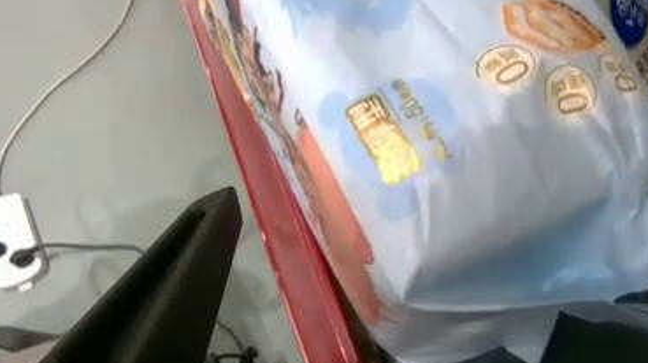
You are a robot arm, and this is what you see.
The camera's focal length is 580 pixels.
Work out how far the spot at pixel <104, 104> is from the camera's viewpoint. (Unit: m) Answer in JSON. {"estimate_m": 1.361}
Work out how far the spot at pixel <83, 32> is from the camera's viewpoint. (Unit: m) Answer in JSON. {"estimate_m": 1.426}
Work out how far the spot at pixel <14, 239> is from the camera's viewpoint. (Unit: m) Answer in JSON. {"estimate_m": 1.242}
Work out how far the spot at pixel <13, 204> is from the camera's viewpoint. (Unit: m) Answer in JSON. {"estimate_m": 1.272}
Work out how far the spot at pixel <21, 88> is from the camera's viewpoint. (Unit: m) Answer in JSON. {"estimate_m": 1.390}
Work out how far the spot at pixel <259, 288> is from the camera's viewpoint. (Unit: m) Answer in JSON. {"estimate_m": 1.185}
